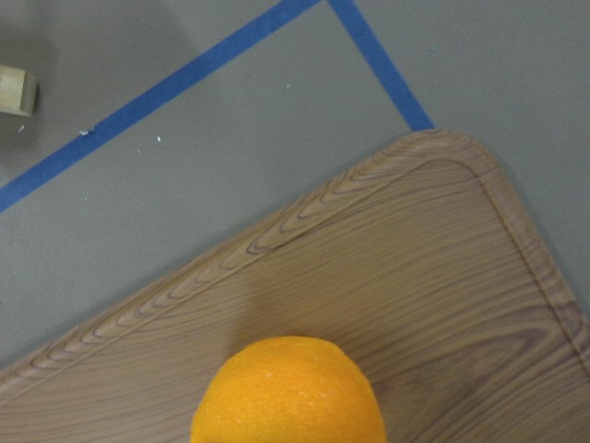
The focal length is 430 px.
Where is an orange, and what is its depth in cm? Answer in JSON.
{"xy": [288, 389], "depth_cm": 14.4}
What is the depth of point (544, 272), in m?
0.191
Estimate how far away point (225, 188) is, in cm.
20.5
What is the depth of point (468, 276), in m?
0.190
